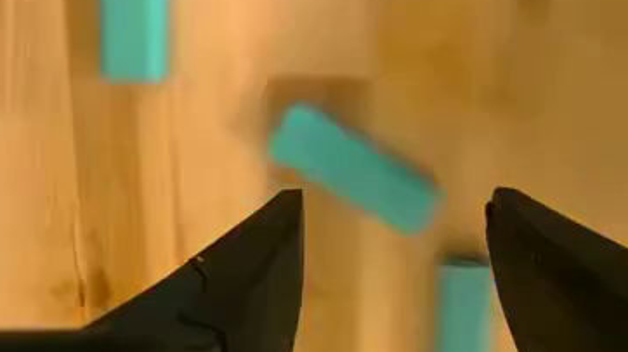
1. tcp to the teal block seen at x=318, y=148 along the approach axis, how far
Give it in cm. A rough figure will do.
13
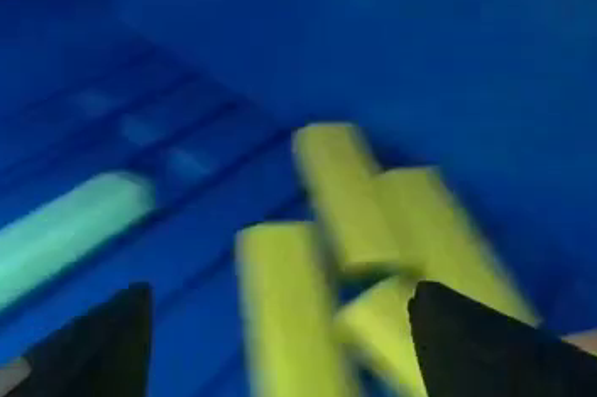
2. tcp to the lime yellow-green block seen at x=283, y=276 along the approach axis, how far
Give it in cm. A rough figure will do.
9
